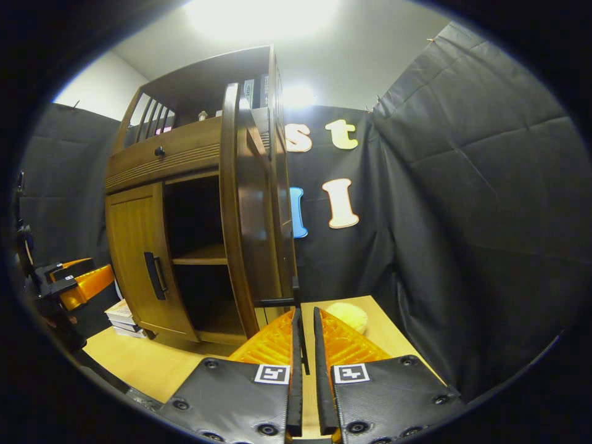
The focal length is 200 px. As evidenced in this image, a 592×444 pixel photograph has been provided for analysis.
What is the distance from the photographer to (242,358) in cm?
7.2

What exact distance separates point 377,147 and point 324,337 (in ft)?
4.463

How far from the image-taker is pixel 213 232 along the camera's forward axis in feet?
2.495

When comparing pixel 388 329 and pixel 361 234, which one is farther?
pixel 361 234

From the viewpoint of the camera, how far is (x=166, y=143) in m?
0.395

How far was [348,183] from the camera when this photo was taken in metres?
1.183

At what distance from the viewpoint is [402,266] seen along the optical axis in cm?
90.1

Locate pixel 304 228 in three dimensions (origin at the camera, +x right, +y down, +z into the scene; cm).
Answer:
(5.3, 4.4, 117.4)

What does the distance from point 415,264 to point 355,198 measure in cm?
57.8

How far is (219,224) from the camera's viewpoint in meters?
0.765

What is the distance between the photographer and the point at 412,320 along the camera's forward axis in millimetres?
797

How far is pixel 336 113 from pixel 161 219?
4.546 feet

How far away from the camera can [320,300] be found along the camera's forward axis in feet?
3.860

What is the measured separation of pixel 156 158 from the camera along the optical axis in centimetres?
39.3

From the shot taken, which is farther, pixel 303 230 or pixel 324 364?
pixel 303 230

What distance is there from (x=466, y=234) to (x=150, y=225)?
0.957 m

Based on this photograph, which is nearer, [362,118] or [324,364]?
[324,364]

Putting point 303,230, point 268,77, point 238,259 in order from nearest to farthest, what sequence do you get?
point 238,259 < point 268,77 < point 303,230

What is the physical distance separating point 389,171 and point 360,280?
0.786 metres

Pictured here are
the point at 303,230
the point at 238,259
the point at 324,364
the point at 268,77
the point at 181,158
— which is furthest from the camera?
the point at 303,230

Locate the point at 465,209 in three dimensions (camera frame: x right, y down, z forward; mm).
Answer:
(575, -51, 496)

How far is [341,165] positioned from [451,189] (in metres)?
0.747

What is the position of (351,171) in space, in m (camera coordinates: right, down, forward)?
(0.348, -0.369, 1.191)
